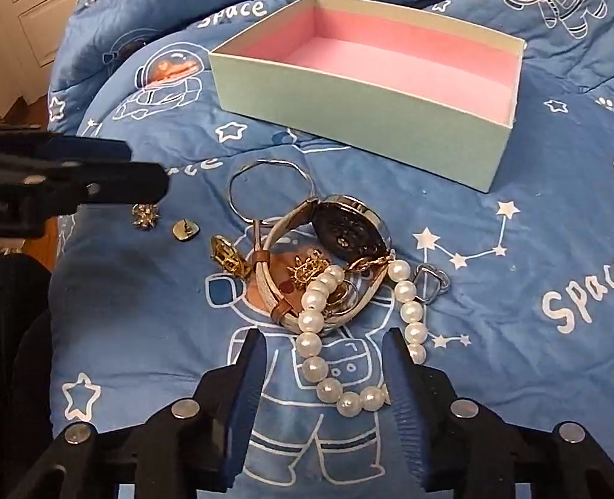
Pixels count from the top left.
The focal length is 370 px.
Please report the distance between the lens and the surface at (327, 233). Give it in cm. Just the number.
17.5
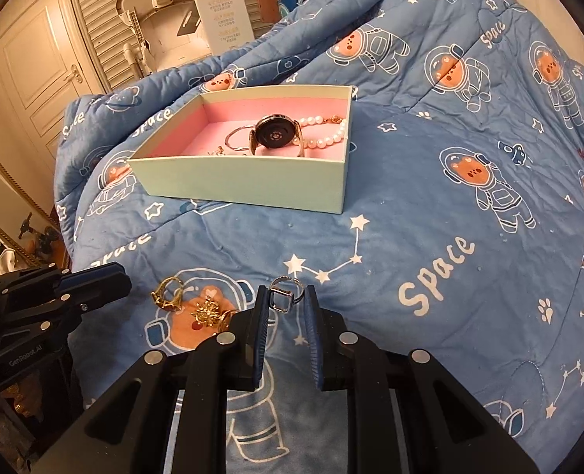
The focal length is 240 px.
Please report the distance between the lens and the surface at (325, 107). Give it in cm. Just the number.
24.9
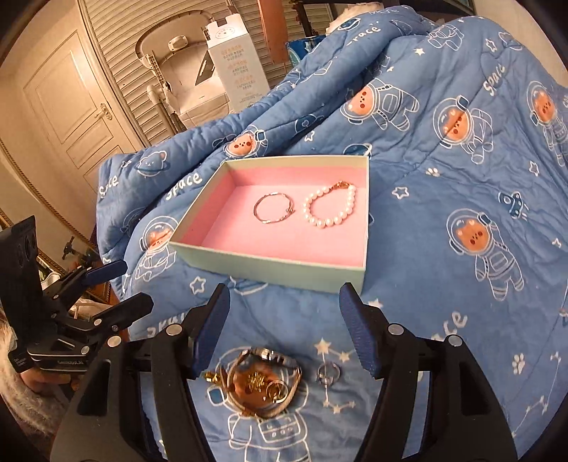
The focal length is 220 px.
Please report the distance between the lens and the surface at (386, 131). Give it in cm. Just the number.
27.0
